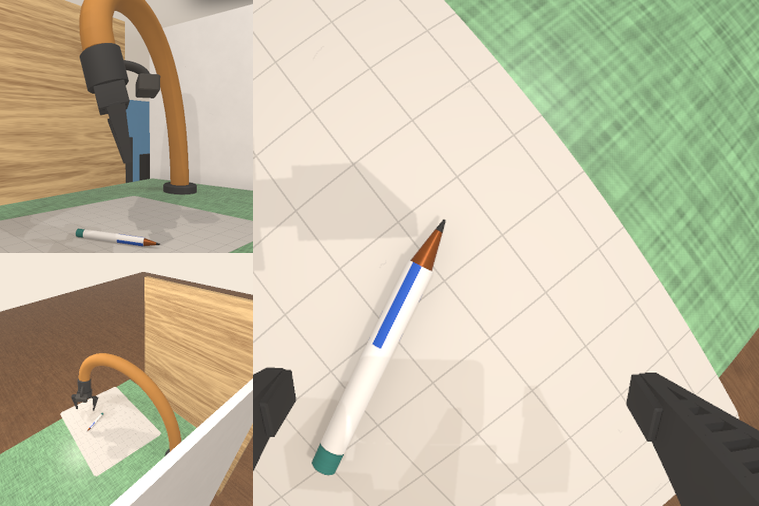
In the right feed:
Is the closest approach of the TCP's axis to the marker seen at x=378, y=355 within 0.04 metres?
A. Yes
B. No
B
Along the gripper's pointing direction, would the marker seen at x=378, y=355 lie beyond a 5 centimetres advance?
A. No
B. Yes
B
